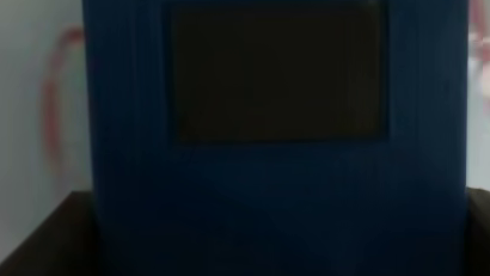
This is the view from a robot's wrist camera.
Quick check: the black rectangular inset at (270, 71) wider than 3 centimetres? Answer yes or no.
no

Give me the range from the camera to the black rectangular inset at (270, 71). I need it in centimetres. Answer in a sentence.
The camera sees the black rectangular inset at (270, 71) at a depth of 9.7 centimetres.

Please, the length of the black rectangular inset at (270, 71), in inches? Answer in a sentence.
The actual length of the black rectangular inset at (270, 71) is close to 1.1 inches.

